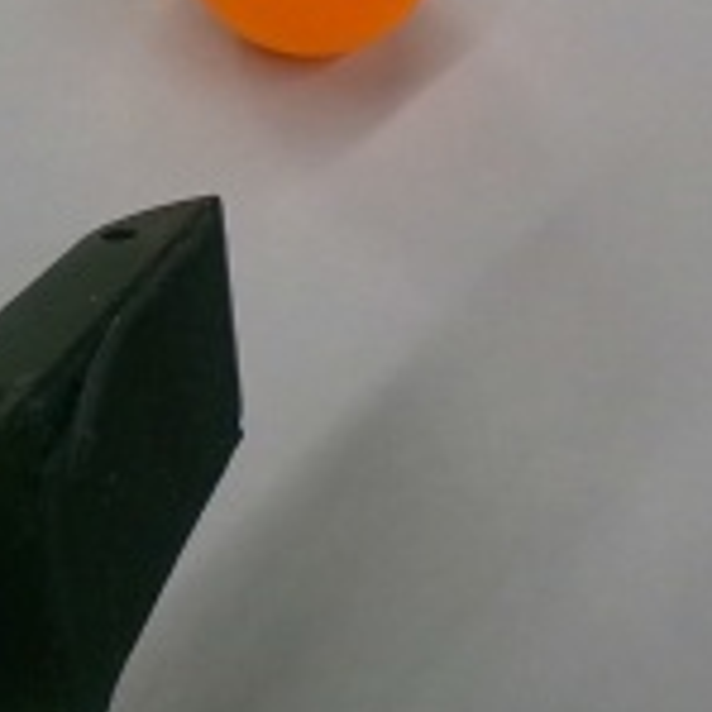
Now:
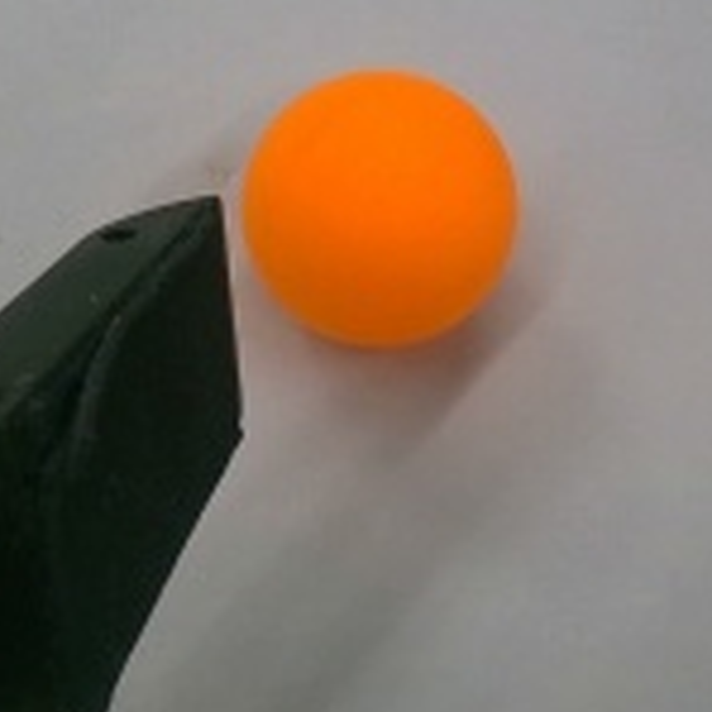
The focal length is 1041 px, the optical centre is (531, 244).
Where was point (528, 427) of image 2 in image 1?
[455, 149]
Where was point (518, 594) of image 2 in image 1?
[438, 294]
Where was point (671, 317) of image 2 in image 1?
[605, 63]
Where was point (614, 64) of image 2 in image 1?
out of view
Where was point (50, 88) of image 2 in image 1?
out of view
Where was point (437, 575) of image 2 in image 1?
[357, 272]
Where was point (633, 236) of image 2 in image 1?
out of view
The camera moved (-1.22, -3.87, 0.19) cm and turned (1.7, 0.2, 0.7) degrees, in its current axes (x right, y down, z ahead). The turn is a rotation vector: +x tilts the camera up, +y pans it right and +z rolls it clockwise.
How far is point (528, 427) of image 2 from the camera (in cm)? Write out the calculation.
In image 1: (455, 149)
Lens distortion: small
With the camera's turn undone = (455, 149) rotated by (-1.7, -0.2, -0.7) degrees = (451, 181)
Parallax in y = 181 − 427 = -246 px
Pixels from centre = 181 − 244 = -63 px
Depth = (focal length × move down − pixels from centre × move ahead) ÷ parallax = (1041 × (-3.87) − (-63) × 0.19) ÷ (-246) = (-4028.67 − (-11.97)) ÷ (-246) = -4016.7 ÷ (-246) = 16.3 cm
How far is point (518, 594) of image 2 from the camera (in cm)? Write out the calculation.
In image 1: (438, 294)
Lens distortion: small
With the camera's turn undone = (438, 294) rotated by (-1.7, -0.2, -0.7) degrees = (435, 326)
Parallax in y = 326 − 594 = -268 px
Pixels from centre = 326 − 244 = 82 px
Depth = (focal length × move down − pixels from centre × move ahead) ÷ parallax = (1041 × (-3.87) − 82 × 0.19) ÷ (-268) = (-4028.67 − 15.58) ÷ (-268) = -4044.25 ÷ (-268) = 15.1 cm
